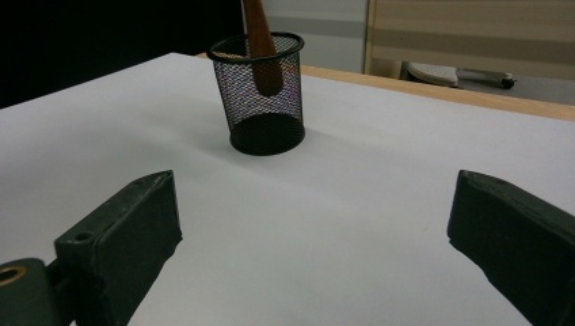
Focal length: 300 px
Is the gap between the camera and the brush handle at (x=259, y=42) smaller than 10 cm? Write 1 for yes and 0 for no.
0

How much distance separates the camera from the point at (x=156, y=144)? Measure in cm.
33.1 cm.

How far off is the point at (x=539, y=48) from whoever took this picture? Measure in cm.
108.2 cm.

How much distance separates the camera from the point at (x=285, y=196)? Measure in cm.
24.6 cm.

